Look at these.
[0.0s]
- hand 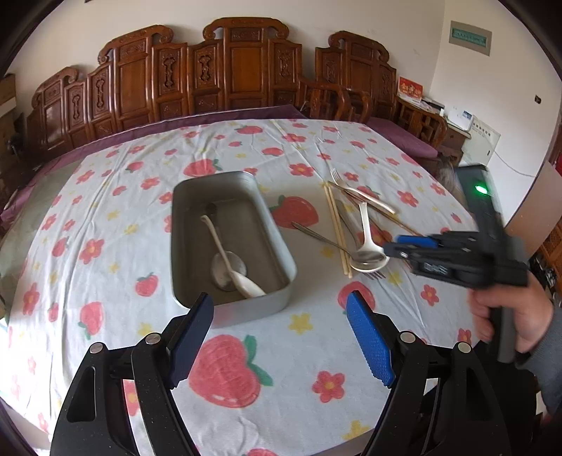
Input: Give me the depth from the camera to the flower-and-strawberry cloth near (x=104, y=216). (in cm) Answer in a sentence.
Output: From the viewpoint of this photo, the flower-and-strawberry cloth near (x=104, y=216) is 30 centimetres away.
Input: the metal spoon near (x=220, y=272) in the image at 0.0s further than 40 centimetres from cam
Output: no
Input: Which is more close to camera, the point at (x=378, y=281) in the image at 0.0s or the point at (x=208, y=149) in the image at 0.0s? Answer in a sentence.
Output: Comparing the point at (x=378, y=281) in the image at 0.0s and the point at (x=208, y=149) in the image at 0.0s, the smaller distance from the camera belongs to the point at (x=378, y=281) in the image at 0.0s.
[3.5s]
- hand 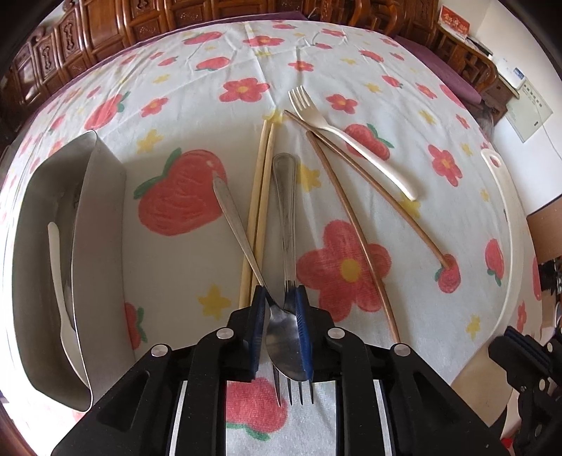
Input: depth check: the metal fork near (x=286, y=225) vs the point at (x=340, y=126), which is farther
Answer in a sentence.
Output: Between the metal fork near (x=286, y=225) and the point at (x=340, y=126), the greater distance from the camera belongs to the point at (x=340, y=126).
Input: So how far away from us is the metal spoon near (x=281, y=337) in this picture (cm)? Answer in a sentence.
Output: The camera is separated from the metal spoon near (x=281, y=337) by 12 centimetres.
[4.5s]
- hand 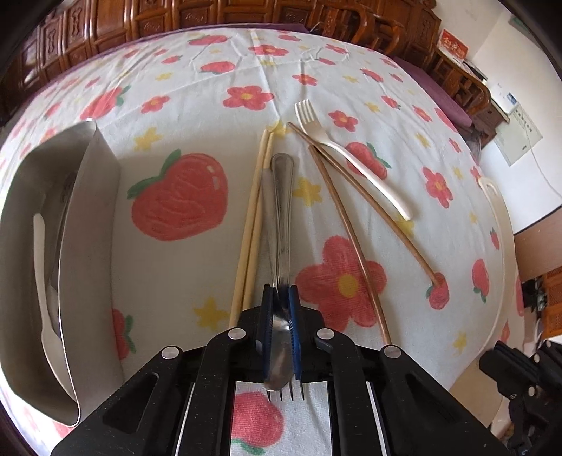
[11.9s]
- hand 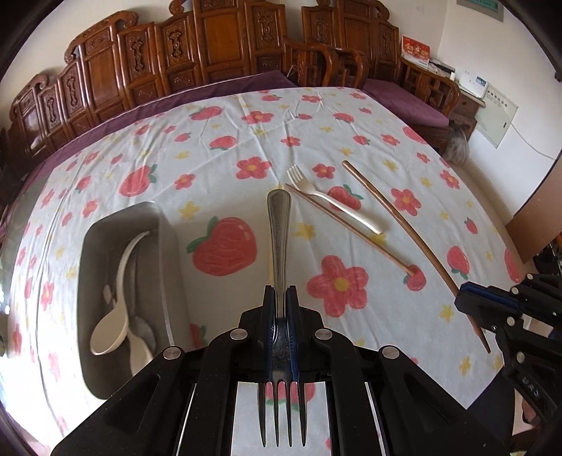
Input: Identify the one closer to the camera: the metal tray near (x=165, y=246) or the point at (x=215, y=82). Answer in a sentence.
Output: Looking at the metal tray near (x=165, y=246) and the point at (x=215, y=82), what sits nearer the lens is the metal tray near (x=165, y=246).
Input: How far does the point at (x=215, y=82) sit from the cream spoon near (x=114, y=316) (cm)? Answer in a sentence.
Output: Going straight from the cream spoon near (x=114, y=316) to the point at (x=215, y=82) covers 114 centimetres.
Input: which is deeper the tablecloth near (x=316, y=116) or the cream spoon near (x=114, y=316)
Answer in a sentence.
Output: Out of the tablecloth near (x=316, y=116) and the cream spoon near (x=114, y=316), the one further from the camera is the tablecloth.
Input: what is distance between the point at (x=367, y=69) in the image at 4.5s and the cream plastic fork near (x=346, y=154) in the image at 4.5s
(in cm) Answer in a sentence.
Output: From the point at (x=367, y=69) in the image at 4.5s to the cream plastic fork near (x=346, y=154) in the image at 4.5s it is 30 centimetres.
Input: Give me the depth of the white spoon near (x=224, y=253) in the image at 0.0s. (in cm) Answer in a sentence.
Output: The white spoon near (x=224, y=253) in the image at 0.0s sits 25 centimetres from the camera.
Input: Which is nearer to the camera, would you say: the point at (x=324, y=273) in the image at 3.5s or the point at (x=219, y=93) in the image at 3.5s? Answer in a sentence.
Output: Of the point at (x=324, y=273) in the image at 3.5s and the point at (x=219, y=93) in the image at 3.5s, nearest the camera position is the point at (x=324, y=273) in the image at 3.5s.
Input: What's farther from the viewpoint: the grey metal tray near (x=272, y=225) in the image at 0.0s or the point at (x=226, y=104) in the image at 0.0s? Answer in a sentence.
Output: Between the grey metal tray near (x=272, y=225) in the image at 0.0s and the point at (x=226, y=104) in the image at 0.0s, the object deeper in the scene is the point at (x=226, y=104) in the image at 0.0s.
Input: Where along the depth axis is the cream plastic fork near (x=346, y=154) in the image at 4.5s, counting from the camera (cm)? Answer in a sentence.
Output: The depth of the cream plastic fork near (x=346, y=154) in the image at 4.5s is 18 centimetres.
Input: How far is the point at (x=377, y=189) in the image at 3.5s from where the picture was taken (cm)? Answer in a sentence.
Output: Seen from the camera, the point at (x=377, y=189) in the image at 3.5s lies at a depth of 16 centimetres.
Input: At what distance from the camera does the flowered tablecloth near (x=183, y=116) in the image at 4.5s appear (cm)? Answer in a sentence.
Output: Measured from the camera, the flowered tablecloth near (x=183, y=116) in the image at 4.5s is 18 centimetres away.
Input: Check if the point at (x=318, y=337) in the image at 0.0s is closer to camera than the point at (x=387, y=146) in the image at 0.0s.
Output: yes
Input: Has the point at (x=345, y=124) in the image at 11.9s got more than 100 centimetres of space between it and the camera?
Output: no
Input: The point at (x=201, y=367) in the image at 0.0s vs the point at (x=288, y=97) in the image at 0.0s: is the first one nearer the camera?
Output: yes
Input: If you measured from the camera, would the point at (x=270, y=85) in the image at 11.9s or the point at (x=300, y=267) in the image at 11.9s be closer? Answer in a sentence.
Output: Of the point at (x=270, y=85) in the image at 11.9s and the point at (x=300, y=267) in the image at 11.9s, the camera is closer to the point at (x=300, y=267) in the image at 11.9s.
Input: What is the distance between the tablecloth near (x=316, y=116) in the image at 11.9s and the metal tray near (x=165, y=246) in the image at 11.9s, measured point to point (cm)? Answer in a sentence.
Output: Measured point to point, the tablecloth near (x=316, y=116) in the image at 11.9s and the metal tray near (x=165, y=246) in the image at 11.9s are 41 centimetres apart.
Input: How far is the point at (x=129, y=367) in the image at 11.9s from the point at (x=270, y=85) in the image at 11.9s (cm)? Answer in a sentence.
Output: The actual distance between the point at (x=129, y=367) in the image at 11.9s and the point at (x=270, y=85) in the image at 11.9s is close to 105 centimetres.
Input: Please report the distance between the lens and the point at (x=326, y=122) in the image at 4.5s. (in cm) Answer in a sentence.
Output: The camera sees the point at (x=326, y=122) in the image at 4.5s at a depth of 20 centimetres.
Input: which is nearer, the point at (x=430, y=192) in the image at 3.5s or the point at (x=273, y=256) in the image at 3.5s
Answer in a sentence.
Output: The point at (x=430, y=192) in the image at 3.5s and the point at (x=273, y=256) in the image at 3.5s differ in depth, and the closer of them is the point at (x=273, y=256) in the image at 3.5s.
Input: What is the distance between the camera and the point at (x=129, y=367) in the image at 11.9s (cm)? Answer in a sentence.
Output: Looking through the camera, the point at (x=129, y=367) in the image at 11.9s is about 16 centimetres away.
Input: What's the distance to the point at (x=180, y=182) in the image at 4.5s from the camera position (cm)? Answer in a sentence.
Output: The distance from the camera to the point at (x=180, y=182) in the image at 4.5s is 15 centimetres.
